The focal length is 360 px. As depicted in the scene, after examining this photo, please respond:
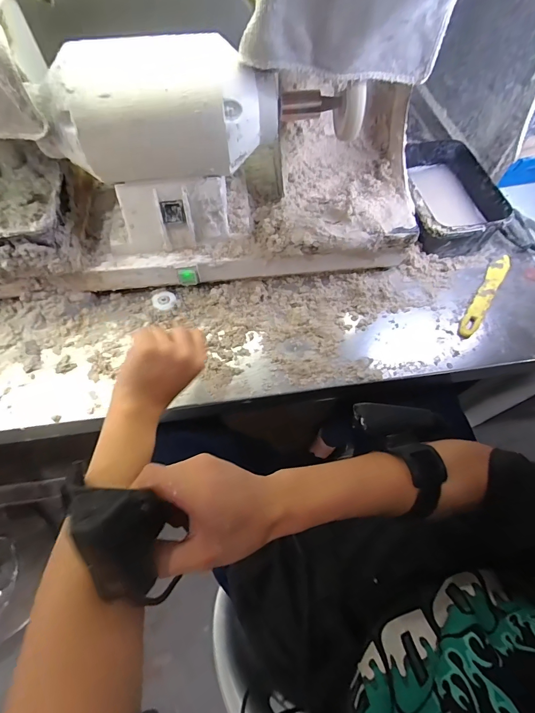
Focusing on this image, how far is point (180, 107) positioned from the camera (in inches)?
13.75

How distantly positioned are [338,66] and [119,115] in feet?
0.72

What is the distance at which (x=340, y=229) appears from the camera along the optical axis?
0.47 meters

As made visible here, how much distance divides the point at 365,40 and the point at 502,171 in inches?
14.37

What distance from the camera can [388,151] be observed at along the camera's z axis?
0.52 meters

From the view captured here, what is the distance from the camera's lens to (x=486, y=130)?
23.78 inches

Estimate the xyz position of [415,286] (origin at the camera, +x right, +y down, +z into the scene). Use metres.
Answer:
(0.220, -0.104, 0.537)

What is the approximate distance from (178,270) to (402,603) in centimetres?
45.8

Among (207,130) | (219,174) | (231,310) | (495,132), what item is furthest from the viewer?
(495,132)

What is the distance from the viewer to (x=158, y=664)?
0.99 metres

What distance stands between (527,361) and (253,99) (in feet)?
1.52

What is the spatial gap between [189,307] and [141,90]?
9.79 inches

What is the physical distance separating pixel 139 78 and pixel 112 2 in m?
0.40

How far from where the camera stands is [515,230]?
596 millimetres

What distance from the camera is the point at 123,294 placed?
0.52 metres

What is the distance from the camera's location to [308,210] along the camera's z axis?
0.48 m

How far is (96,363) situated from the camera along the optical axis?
0.48 m

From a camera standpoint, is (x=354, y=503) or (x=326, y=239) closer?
(x=354, y=503)

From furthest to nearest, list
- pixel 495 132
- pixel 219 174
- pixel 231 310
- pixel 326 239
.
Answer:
1. pixel 495 132
2. pixel 231 310
3. pixel 326 239
4. pixel 219 174

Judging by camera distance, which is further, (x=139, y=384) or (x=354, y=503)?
(x=139, y=384)

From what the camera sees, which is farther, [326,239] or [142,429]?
[326,239]

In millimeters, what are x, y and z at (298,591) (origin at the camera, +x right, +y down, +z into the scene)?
(35, 266, 408)

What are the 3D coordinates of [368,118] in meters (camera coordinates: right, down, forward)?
(0.147, -0.347, 0.526)
